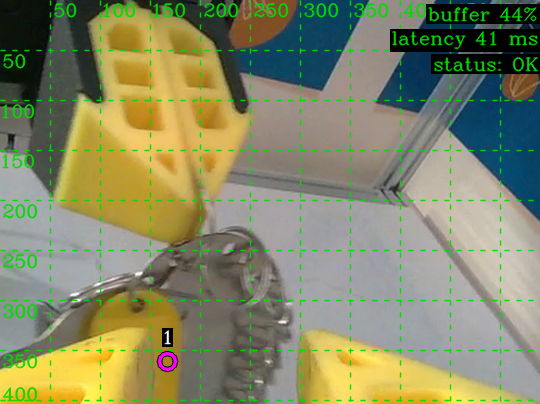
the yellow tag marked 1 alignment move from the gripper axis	1.4 centimetres to the left, 3.0 centimetres down
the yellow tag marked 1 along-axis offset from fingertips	2.6 centimetres
